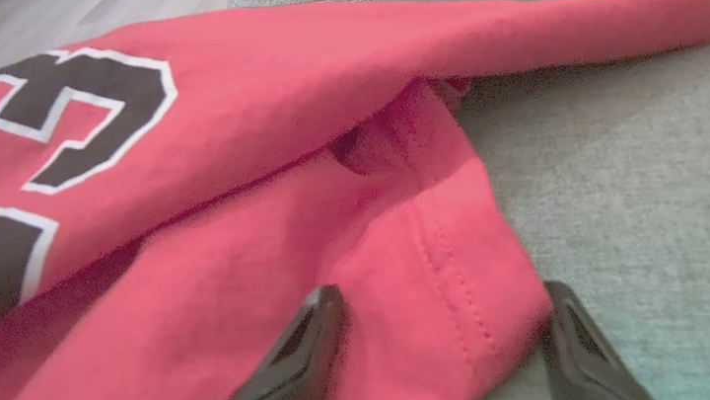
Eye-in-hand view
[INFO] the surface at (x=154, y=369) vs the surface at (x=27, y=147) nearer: surface at (x=154, y=369)
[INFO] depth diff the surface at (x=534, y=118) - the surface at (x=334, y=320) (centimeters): 4.6
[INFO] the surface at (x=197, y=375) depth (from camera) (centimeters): 9.5
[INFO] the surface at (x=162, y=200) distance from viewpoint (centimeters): 11.1
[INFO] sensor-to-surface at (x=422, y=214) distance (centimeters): 10.7
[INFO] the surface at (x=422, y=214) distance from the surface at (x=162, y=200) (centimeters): 5.6
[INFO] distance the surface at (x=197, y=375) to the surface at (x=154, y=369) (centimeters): 0.8
